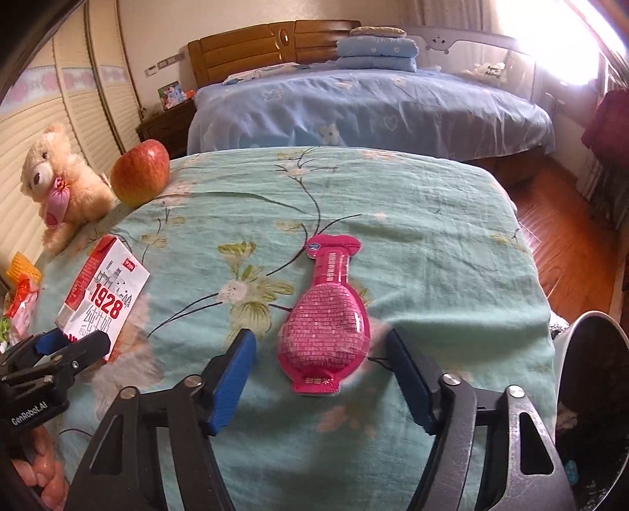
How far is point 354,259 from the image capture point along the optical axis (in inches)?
6.08

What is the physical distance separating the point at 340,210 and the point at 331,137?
28.2 centimetres

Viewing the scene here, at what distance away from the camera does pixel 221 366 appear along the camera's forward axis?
3.34 inches

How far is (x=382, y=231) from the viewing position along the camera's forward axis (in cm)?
16.7

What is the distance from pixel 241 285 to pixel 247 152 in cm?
22.8

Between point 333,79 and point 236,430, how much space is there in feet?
1.945

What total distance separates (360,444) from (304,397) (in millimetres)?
34

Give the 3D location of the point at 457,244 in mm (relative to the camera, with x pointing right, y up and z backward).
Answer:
(97, 18, -151)

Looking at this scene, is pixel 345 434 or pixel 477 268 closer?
pixel 345 434

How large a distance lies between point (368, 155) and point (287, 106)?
0.231 m

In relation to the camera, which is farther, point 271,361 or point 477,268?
point 477,268

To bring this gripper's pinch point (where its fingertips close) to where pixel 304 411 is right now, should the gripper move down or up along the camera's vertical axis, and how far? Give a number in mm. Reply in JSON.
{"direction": "down", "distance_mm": 28}

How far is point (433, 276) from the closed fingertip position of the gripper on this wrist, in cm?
7.6

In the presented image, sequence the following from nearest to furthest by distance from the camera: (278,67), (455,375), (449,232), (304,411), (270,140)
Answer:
(455,375)
(304,411)
(449,232)
(270,140)
(278,67)

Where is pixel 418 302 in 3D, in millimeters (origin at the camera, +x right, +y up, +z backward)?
(56, -19, -128)

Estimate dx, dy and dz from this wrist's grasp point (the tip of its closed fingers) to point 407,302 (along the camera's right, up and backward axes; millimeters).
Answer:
(49, 18, 0)

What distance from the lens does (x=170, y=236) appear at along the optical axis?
198 millimetres

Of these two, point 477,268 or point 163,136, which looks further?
point 163,136

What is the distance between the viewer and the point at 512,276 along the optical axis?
127mm

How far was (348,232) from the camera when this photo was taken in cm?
17.1

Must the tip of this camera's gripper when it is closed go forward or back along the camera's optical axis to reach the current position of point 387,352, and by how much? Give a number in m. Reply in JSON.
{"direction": "back", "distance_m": 0.021}

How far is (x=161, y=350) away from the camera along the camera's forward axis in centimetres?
12.3

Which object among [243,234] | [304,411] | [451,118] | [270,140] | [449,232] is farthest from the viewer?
[451,118]

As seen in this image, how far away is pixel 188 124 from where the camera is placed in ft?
4.993

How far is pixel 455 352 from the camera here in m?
0.103

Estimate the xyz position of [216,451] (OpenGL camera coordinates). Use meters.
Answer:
(-0.050, -0.088, -0.085)

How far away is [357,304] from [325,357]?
0.033m
